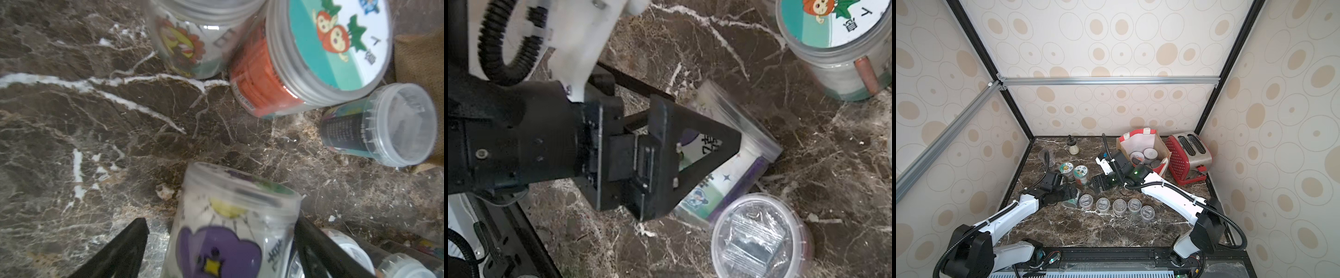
The direct distance between the surface at 837,5 and the surface at 837,188 works out to 133 mm.
Between the surface at 633,176 and the surface at 775,88, the more distant from the lens is the surface at 775,88.
Measured from the camera, the surface at 539,15 is 217 mm away.
